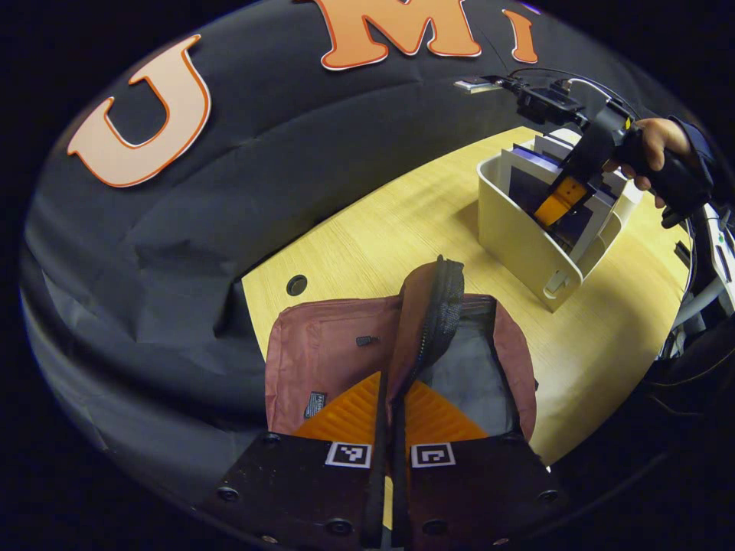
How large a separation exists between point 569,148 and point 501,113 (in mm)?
467

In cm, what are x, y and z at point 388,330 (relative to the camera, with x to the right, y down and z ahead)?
(3.1, 9.2, 35.4)

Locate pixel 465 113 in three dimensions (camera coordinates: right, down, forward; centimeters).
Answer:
(24.5, -48.8, 47.2)

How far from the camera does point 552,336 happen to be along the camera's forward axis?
323 millimetres

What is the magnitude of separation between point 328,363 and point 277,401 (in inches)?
4.51

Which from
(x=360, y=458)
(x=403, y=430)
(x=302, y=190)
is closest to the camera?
(x=360, y=458)

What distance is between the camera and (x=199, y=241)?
0.420 m

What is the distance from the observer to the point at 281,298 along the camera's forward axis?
0.527m

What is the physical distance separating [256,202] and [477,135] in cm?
66.0

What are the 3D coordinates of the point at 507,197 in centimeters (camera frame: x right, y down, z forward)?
(19.7, -12.7, 29.0)

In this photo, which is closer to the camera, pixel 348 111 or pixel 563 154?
pixel 563 154

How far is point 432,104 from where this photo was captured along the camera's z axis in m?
0.407

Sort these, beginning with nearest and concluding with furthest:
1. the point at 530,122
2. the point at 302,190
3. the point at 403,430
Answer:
1. the point at 403,430
2. the point at 302,190
3. the point at 530,122

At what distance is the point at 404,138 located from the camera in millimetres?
481

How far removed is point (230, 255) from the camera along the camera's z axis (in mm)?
505

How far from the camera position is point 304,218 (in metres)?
0.550

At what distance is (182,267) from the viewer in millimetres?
435

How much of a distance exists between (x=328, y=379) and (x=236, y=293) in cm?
38.3

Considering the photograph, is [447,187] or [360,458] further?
[447,187]

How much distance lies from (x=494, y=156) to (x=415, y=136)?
0.255 metres

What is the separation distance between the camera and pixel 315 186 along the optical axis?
484 millimetres

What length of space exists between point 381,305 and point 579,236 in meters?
0.317

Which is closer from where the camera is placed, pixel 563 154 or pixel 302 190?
pixel 563 154
